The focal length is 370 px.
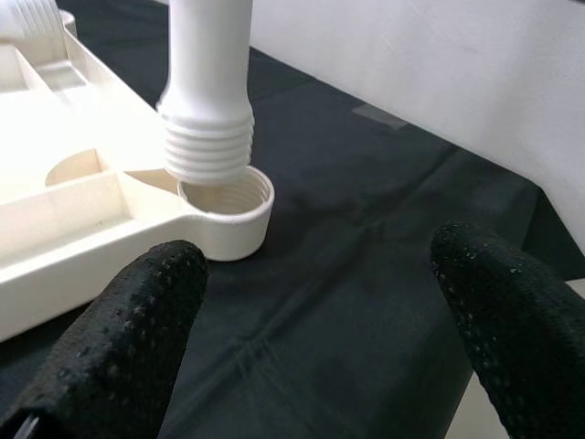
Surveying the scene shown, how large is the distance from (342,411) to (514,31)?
370mm

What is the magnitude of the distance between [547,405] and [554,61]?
15.15 inches

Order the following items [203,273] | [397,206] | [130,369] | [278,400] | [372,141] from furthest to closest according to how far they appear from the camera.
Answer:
[372,141]
[397,206]
[278,400]
[203,273]
[130,369]

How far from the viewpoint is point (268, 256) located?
23.7 cm

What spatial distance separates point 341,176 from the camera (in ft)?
1.074

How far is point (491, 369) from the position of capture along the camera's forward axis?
0.074m

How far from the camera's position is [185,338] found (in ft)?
0.285

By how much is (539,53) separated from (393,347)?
0.317 metres

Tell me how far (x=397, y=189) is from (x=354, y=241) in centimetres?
8.9

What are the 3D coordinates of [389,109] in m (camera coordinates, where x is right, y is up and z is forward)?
(0.124, 0.129, 0.460)

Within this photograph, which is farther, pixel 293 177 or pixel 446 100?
pixel 446 100

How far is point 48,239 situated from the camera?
20.8 centimetres

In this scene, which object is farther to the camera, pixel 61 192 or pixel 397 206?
pixel 397 206

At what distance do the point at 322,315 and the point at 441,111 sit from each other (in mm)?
312

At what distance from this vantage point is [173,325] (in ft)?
0.258

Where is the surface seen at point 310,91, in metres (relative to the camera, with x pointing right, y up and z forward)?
(0.027, 0.156, 0.475)

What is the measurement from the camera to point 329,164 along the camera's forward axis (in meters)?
0.342

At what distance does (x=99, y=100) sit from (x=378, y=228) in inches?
10.55

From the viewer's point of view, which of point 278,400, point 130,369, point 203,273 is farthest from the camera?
point 278,400

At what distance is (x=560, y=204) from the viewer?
1.249ft

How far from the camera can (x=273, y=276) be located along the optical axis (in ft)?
0.744

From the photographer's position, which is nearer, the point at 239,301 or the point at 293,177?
the point at 239,301

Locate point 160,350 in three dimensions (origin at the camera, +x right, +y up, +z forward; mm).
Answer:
(-25, -27, 73)
